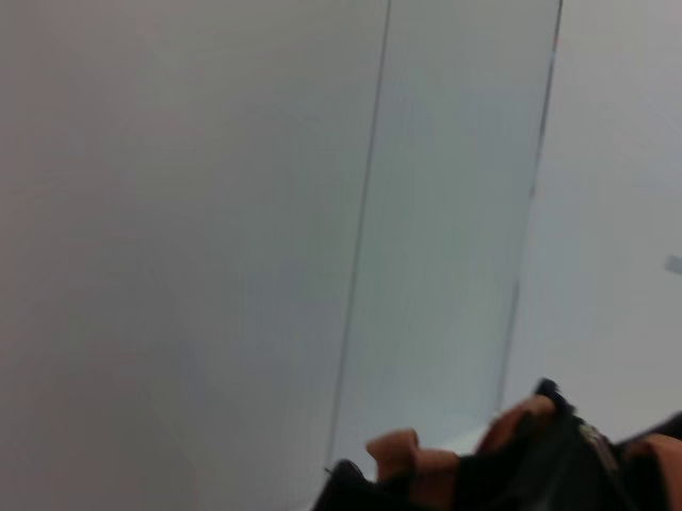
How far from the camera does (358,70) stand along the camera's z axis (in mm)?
588

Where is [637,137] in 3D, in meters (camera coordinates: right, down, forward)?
(0.394, -0.157, 0.850)

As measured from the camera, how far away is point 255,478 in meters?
0.580

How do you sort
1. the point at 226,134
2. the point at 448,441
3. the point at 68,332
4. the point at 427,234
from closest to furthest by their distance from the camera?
1. the point at 68,332
2. the point at 226,134
3. the point at 427,234
4. the point at 448,441

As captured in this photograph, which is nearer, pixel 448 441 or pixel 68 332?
pixel 68 332

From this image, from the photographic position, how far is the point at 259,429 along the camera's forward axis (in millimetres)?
572

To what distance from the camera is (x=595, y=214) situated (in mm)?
884

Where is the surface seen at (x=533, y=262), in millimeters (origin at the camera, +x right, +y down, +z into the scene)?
(285, 6, 933)

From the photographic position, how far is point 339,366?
647mm

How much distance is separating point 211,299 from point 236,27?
0.204 m

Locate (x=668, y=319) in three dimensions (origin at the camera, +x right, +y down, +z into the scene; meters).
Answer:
(0.426, 0.079, 0.836)

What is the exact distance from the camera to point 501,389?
3.163ft

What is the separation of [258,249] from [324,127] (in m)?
0.125

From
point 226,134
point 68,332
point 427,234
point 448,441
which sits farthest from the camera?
point 448,441

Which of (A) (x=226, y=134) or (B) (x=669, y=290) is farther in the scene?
(B) (x=669, y=290)

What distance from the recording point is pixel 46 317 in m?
0.403

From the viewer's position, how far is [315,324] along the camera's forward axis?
0.606 m

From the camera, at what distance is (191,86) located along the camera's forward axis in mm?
455

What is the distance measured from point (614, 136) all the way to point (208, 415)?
65.0cm

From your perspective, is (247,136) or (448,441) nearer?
(247,136)

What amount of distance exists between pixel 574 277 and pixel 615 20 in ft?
1.124

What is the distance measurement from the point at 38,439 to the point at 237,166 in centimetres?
23.2

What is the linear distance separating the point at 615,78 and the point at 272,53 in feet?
1.818
